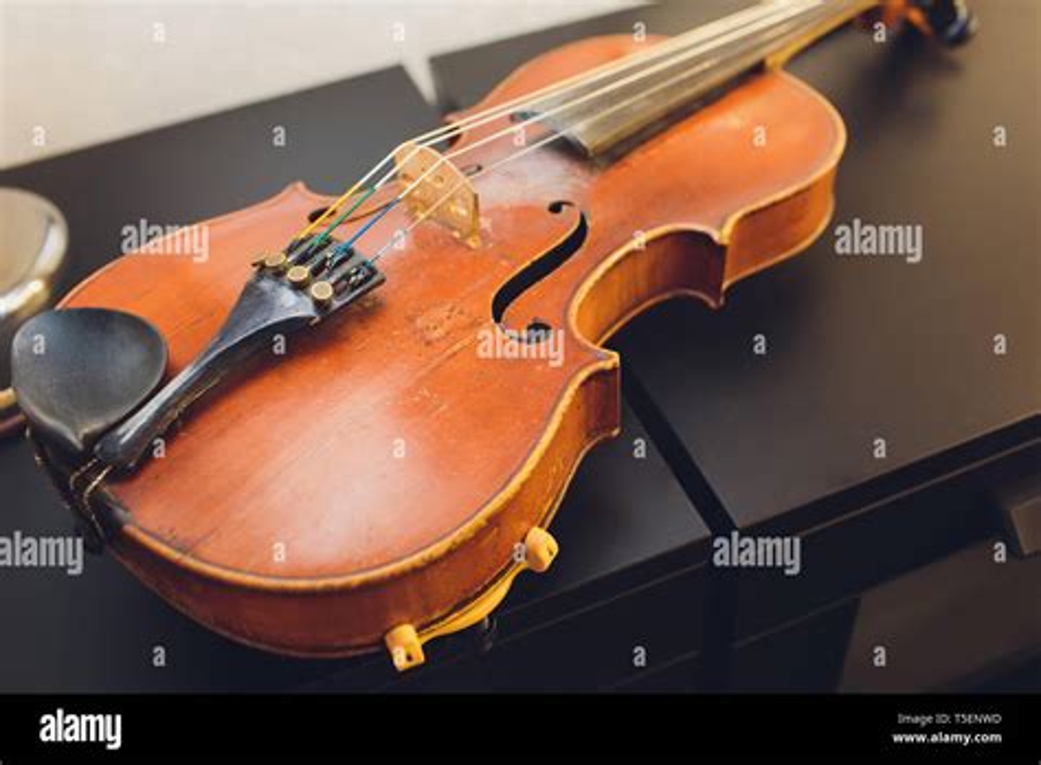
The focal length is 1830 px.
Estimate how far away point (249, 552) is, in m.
0.617
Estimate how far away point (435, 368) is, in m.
0.666
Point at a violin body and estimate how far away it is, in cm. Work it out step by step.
Position in the image: (420, 381)
Edges: (150, 585), (822, 97)
Apparent size = √((822 - 150)² + (585 - 97)²) = 830 px
Physical size ≈ 30.0 cm
Depth = focal length · physical size / apparent size = 1830 · 30.0 / 830 = 66.1 cm
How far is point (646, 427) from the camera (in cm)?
74.6
